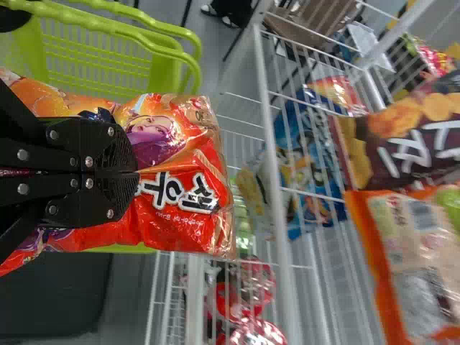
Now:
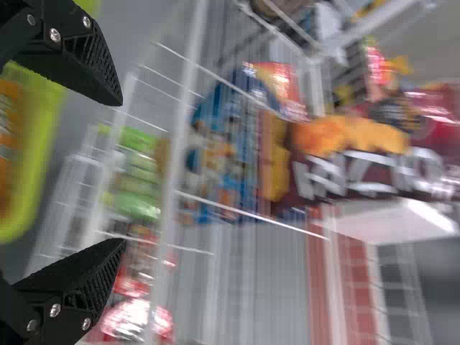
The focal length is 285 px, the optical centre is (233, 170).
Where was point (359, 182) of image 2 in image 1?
[443, 149]
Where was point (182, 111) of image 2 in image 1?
[268, 127]
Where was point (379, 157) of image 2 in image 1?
[457, 122]
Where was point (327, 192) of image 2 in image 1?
[413, 166]
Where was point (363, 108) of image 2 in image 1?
[427, 86]
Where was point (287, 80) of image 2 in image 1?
[344, 89]
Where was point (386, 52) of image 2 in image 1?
[435, 46]
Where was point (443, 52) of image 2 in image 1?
out of view
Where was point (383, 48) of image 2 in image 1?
[431, 42]
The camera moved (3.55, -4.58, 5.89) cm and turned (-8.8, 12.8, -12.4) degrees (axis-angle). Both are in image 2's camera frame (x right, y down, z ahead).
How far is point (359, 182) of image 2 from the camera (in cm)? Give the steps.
In image 1: (443, 149)
Lens distortion: small
Corrected for the turn = (443, 149) rotated by (8.8, -12.8, 12.4) degrees = (363, 144)
Parallax in y = 144 - 182 = -38 px
Pixels from centre = 144 - 170 = -26 px
Depth = (focal length * move down - pixels from centre * move ahead) / parallax = (285 * (-4.58) - (-26) * 5.89) / (-38) = (-1305.3 - (-153.14)) / (-38) = -1152.16 / (-38) = 30.3 cm
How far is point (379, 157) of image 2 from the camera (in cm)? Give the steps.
In image 1: (457, 122)
Lens distortion: small
Corrected for the turn = (457, 122) rotated by (8.8, -12.8, 12.4) degrees = (381, 124)
Parallax in y = 124 - 157 = -33 px
Pixels from centre = 124 - 170 = -46 px
Depth = (focal length * move down - pixels from centre * move ahead) / parallax = (285 * (-4.58) - (-46) * 5.89) / (-33) = (-1305.3 - (-270.94)) / (-33) = -1034.36 / (-33) = 31.3 cm
